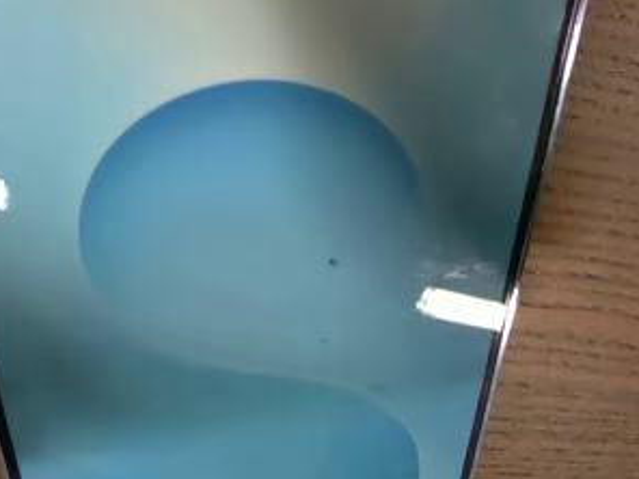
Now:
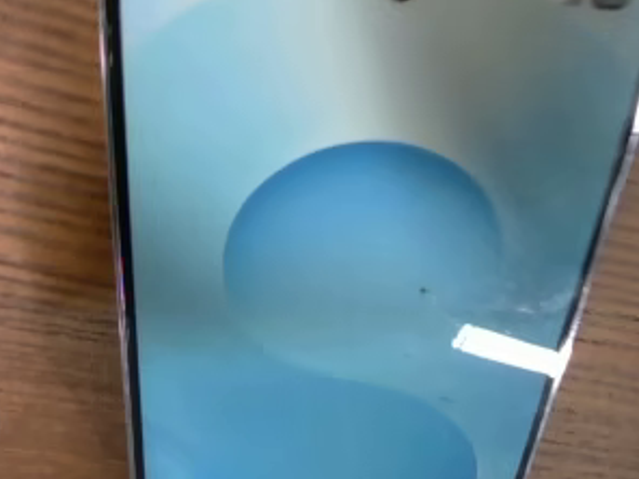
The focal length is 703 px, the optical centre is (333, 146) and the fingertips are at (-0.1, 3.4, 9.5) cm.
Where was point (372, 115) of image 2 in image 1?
[246, 47]
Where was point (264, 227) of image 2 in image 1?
[125, 193]
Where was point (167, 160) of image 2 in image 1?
out of view
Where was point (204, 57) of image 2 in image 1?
out of view
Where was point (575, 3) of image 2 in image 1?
out of view
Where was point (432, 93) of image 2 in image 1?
[317, 15]
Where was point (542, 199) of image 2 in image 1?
[468, 143]
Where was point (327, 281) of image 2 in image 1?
[214, 258]
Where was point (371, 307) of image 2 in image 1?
[274, 286]
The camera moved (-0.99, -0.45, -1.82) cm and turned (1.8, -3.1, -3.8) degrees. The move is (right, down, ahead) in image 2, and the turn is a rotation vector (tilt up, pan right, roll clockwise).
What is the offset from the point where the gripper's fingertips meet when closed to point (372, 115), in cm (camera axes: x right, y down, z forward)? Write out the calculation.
Match in image 1: (246, 47)
Lens distortion: small
With the camera's turn undone = (246, 47) rotated by (-1.8, 3.1, 3.8) degrees = (291, 66)
Disparity in x = 291 - 372 = -81 px
Pixels from centre = 291 - 333 = -42 px
Depth = (focal length × move right - pixels from centre × move ahead) / disparity = (703 × (-0.99) - (-42) × (-1.82)) / (-81) = (-695.97 - 76.44) / (-81) = -772.41 / (-81) = 9.5 cm
Right of the camera = (x - centre x) × depth / focal length = (372 - 333) × 9.5 / 703 = 0.5 cm
Down from the camera = (y - centre y) × depth / focal length = (115 - 146) × 9.5 / 703 = -0.4 cm
Offset = (right, down, depth) - fingertips = (0.5, -0.4, 9.5) - (-0.1, 3.4, 9.5) = (0.6, -3.8, 0.0) cm
If I closed now, would that point be between the fingertips? no
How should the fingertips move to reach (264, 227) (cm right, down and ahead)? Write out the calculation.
Match in image 1: (125, 193)
Lens distortion: small
With the camera's turn undone = (125, 193) rotated by (-1.8, 3.1, 3.8) degrees = (162, 202)
Disparity in x = 162 - 264 = -102 px
Pixels from centre = 162 - 333 = -171 px
Depth = (focal length × move right - pixels from centre × move ahead) / disparity = (703 × (-0.99) - (-171) × (-1.82)) / (-102) = (-695.97 - 311.22) / (-102) = -1007.19 / (-102) = 9.9 cm
Right of the camera = (x - centre x) × depth / focal length = (264 - 333) × 9.9 / 703 = -1.0 cm
Down from the camera = (y - centre y) × depth / focal length = (227 - 146) × 9.9 / 703 = 1.1 cm
Offset = (right, down, depth) - fingertips = (-1.0, 1.1, 9.9) - (-0.1, 3.4, 9.5) = (-0.9, -2.3, 0.4) cm
If I closed now, would that point be between the fingertips? no
